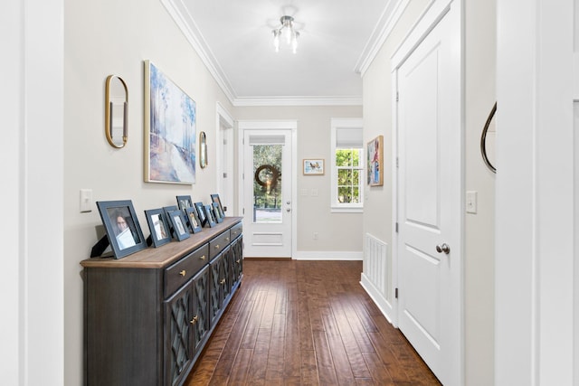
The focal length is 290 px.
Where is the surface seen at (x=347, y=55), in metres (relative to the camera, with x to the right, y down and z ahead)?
(0.68, -1.59, 3.41)

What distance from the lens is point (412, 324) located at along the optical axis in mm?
2197

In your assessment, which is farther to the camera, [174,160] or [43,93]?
[174,160]

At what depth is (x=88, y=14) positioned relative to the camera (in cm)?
142

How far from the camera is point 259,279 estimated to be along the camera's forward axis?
12.7 feet

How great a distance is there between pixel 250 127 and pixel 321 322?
134 inches

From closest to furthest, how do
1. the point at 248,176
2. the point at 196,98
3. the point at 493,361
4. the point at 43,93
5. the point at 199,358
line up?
the point at 43,93 → the point at 493,361 → the point at 199,358 → the point at 196,98 → the point at 248,176

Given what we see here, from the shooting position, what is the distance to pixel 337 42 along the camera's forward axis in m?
3.09

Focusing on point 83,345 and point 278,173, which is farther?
point 278,173

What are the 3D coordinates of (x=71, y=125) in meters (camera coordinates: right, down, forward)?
(-0.98, -0.31, 1.32)

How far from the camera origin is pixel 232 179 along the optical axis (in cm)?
492

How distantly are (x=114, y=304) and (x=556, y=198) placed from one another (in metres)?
1.68

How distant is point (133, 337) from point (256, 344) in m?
1.09

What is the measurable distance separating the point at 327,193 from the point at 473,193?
3545mm

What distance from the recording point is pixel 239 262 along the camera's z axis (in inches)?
134

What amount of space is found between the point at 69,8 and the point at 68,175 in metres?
0.74

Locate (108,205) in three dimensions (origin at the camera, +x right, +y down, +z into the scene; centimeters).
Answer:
(-90, 6, 146)

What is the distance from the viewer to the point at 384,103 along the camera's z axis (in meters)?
2.86

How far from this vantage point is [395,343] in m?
2.25

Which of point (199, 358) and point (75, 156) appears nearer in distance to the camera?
point (75, 156)

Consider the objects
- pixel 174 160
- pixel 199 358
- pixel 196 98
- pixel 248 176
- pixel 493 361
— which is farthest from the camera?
pixel 248 176

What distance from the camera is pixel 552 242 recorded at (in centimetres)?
69

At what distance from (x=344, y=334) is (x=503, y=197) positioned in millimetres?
1970
